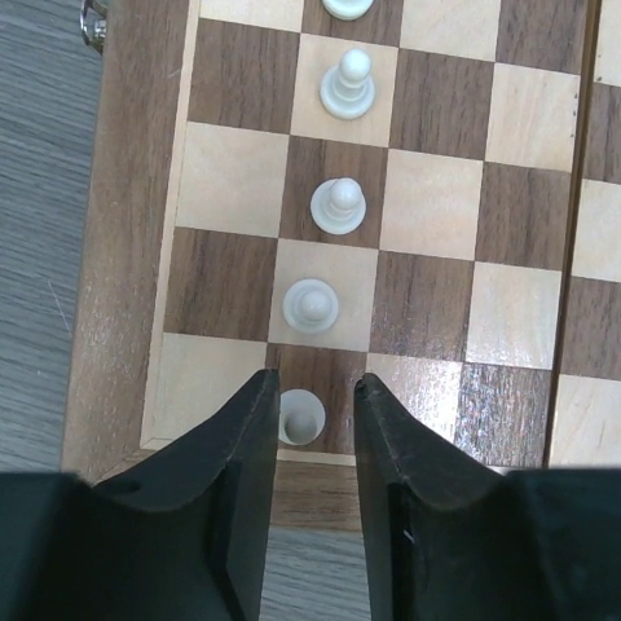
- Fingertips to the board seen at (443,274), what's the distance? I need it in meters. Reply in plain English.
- Right now, the board seen at (443,274) is 0.053 meters from the gripper tips.
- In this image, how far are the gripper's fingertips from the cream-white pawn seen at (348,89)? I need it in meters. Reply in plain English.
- The distance from the fingertips to the cream-white pawn seen at (348,89) is 0.081 meters.
